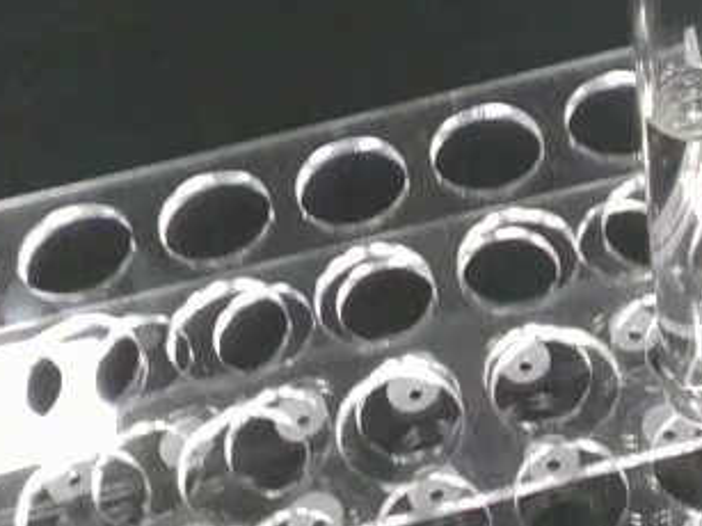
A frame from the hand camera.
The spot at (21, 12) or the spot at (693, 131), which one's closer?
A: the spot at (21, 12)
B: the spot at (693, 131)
B: the spot at (693, 131)
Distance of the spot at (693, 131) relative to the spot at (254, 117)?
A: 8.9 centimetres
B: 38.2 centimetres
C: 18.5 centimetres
C: 18.5 centimetres
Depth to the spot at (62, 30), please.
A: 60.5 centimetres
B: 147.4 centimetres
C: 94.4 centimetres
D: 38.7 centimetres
D: 38.7 centimetres
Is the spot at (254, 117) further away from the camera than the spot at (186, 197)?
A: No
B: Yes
B: Yes
